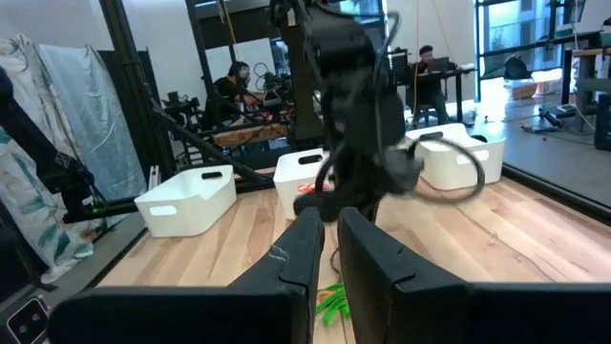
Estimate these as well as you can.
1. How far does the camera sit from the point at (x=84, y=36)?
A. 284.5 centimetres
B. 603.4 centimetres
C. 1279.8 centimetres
A
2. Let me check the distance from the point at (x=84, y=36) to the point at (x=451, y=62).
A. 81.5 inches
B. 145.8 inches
B
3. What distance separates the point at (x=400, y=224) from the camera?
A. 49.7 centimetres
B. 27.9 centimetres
A
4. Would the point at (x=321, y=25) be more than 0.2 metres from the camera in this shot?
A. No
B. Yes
B
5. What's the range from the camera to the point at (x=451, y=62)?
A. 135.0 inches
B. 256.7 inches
A
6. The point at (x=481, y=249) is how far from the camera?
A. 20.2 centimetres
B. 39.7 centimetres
B
